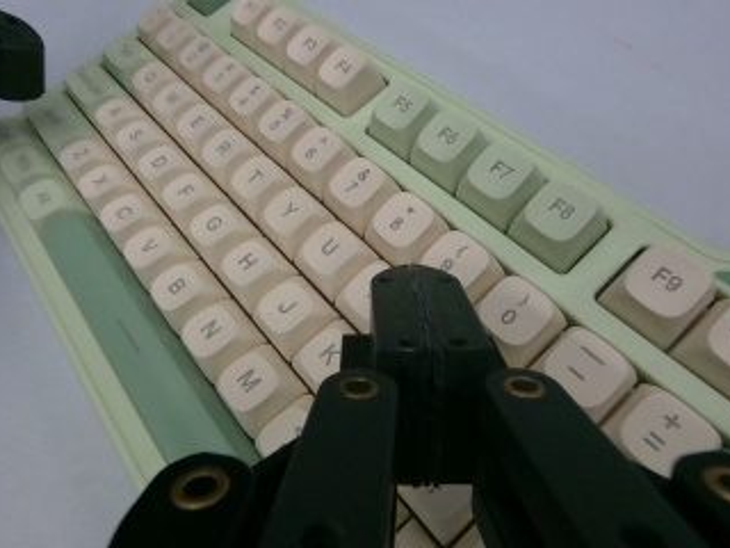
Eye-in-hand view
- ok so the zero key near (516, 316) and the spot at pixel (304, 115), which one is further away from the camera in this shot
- The spot at pixel (304, 115)
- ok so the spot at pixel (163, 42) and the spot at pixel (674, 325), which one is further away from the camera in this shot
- The spot at pixel (163, 42)
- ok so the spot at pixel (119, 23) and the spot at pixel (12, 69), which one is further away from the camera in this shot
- The spot at pixel (119, 23)
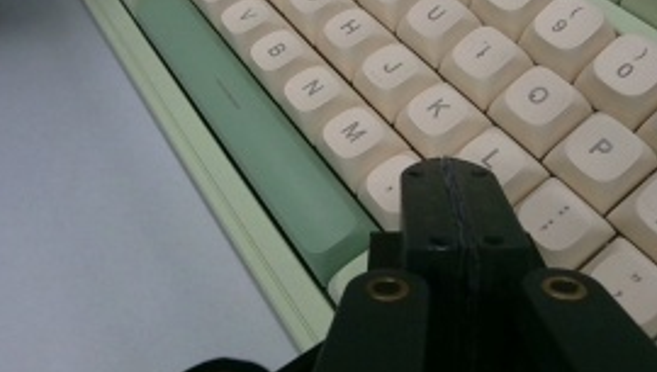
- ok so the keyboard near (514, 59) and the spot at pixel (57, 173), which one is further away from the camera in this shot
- The spot at pixel (57, 173)
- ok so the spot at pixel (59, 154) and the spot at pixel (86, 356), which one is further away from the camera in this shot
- The spot at pixel (59, 154)
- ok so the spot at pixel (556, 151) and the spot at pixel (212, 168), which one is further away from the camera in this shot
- The spot at pixel (212, 168)
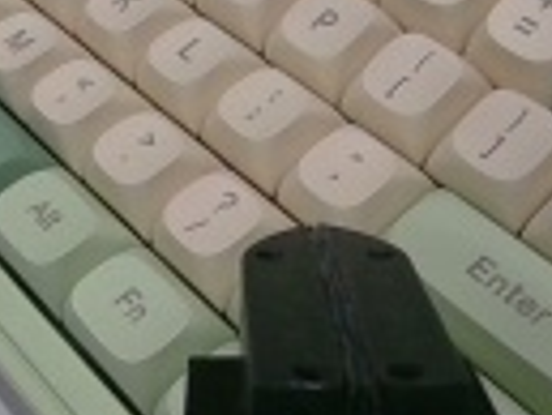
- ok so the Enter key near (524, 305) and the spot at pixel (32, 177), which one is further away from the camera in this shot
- The spot at pixel (32, 177)
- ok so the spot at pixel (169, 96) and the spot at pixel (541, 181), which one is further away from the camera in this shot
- The spot at pixel (169, 96)
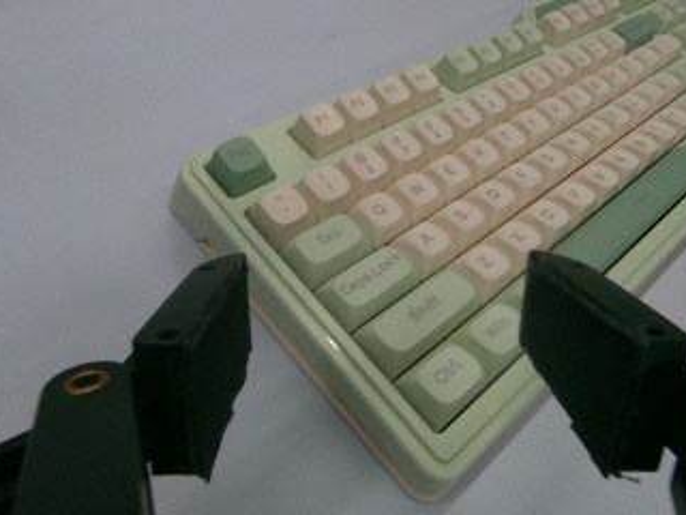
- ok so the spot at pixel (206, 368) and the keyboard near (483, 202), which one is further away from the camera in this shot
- The keyboard near (483, 202)
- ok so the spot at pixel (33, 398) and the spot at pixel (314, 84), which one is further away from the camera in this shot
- The spot at pixel (314, 84)
